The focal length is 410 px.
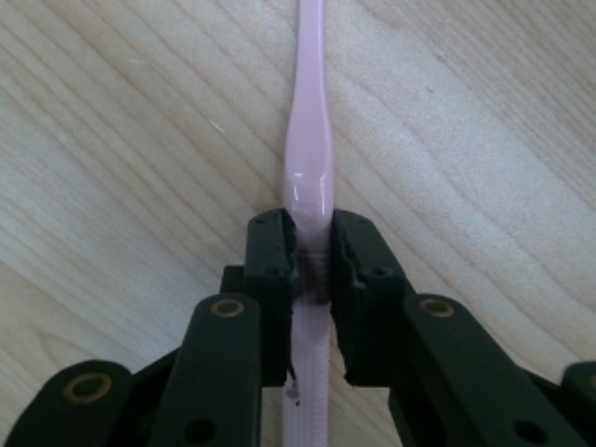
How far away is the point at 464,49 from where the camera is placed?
0.102 m

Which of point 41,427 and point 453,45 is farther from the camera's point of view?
point 453,45

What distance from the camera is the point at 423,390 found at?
0.225ft

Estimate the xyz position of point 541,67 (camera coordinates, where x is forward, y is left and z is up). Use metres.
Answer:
(0.103, -0.060, 0.038)

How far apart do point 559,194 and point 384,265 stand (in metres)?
0.063

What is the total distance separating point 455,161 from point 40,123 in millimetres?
110

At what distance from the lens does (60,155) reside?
0.105 meters

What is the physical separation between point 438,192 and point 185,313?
7.7 centimetres

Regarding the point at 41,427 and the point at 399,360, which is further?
the point at 399,360

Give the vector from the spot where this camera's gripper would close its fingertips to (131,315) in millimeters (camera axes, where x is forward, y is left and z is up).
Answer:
(0, 50, -18)

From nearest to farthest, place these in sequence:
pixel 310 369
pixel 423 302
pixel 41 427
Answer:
pixel 41 427 → pixel 423 302 → pixel 310 369

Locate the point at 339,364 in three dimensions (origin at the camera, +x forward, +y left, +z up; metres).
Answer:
(0.098, -0.010, -0.034)

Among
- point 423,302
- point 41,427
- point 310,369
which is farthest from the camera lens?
point 310,369

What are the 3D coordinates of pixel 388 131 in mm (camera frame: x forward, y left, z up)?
(105, -23, 24)

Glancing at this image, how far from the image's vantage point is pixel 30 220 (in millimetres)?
108

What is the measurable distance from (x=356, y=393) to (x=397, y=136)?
6.9 centimetres

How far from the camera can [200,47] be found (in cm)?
10.1

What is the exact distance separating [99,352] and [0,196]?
0.172 ft

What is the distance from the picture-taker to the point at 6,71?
10.2 cm

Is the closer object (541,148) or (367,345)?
(367,345)

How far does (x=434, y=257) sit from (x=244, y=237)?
5.1cm

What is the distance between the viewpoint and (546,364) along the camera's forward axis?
0.117 metres

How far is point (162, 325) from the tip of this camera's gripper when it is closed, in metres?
0.046

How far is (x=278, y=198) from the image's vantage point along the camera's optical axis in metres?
0.102

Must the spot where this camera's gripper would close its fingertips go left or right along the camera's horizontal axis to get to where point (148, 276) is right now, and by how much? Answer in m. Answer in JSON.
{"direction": "left", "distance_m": 0.044}

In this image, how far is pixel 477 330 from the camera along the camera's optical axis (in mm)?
66

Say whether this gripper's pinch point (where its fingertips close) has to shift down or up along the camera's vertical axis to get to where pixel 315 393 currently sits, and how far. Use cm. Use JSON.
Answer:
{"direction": "down", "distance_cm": 3.3}
